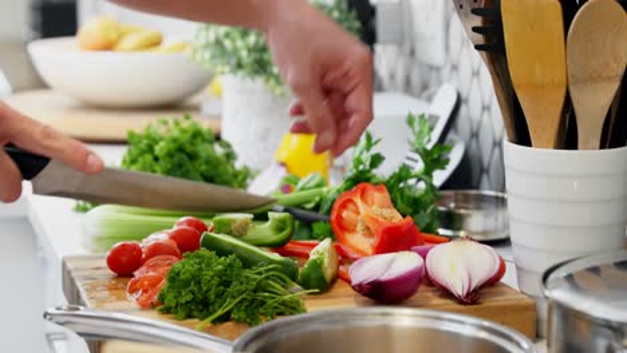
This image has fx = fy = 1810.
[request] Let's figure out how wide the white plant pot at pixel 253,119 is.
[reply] 0.11 meters.
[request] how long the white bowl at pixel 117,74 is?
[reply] 0.24 meters.
